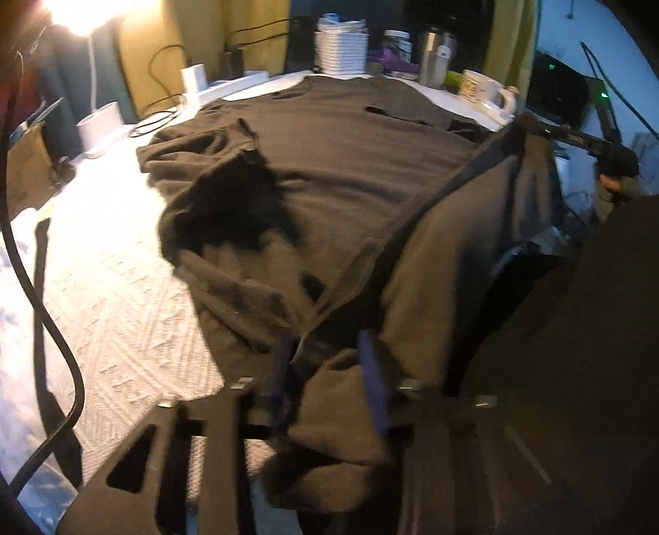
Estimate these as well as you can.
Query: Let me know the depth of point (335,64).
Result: 430mm.
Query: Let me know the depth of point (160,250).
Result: 149mm.
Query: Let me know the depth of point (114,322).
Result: 125mm.
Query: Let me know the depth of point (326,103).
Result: 324mm.
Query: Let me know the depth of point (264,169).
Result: 194mm.
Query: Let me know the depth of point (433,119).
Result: 304mm.
